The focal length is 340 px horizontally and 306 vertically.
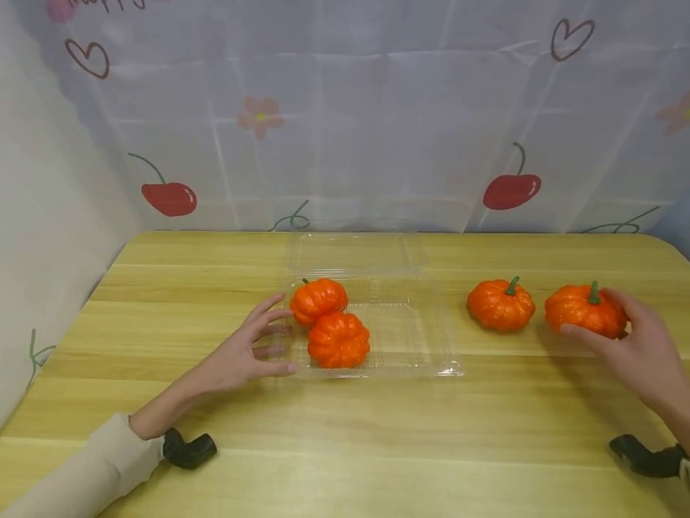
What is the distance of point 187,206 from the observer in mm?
625

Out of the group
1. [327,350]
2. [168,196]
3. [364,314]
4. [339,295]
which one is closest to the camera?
[327,350]

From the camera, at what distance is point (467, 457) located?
0.388 meters

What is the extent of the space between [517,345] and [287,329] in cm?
31.6

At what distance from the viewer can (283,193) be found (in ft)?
2.005

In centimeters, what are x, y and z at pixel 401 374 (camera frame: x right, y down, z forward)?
(7.4, 16.9, 45.7)

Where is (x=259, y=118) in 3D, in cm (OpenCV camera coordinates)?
(-12.7, -23.2, 50.3)

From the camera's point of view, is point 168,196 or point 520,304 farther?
point 168,196

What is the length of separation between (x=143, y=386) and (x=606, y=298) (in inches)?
23.20

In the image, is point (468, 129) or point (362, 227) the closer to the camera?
point (468, 129)

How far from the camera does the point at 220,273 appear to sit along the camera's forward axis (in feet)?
1.927

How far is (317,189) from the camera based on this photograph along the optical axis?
611 millimetres

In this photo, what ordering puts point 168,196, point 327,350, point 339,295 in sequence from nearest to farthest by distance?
point 327,350 → point 339,295 → point 168,196

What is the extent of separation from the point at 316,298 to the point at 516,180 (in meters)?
0.414

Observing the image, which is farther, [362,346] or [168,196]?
[168,196]

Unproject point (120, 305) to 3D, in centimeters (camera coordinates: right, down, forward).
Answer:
(-36.8, 8.4, 53.3)

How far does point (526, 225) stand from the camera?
669 millimetres

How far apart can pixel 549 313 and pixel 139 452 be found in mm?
497

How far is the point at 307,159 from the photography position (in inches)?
22.16

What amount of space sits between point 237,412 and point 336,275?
0.269 m

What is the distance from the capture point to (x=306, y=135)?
533mm

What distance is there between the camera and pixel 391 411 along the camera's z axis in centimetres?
42.4

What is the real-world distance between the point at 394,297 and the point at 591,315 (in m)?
0.240
